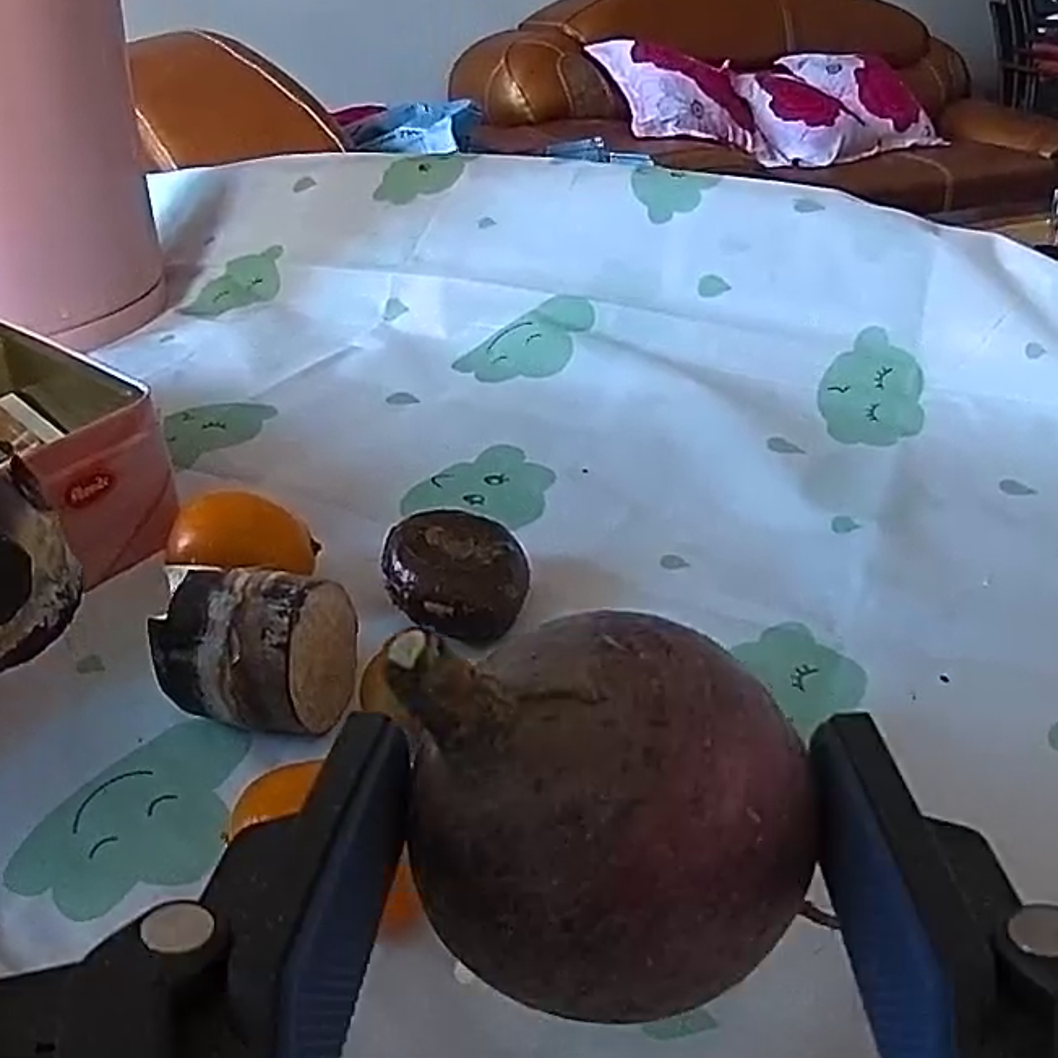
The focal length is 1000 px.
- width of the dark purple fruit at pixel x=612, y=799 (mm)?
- The physical width of the dark purple fruit at pixel x=612, y=799 comes out to 44mm.
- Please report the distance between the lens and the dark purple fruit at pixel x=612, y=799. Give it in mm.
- From the look of it, the dark purple fruit at pixel x=612, y=799 is 95mm from the camera.
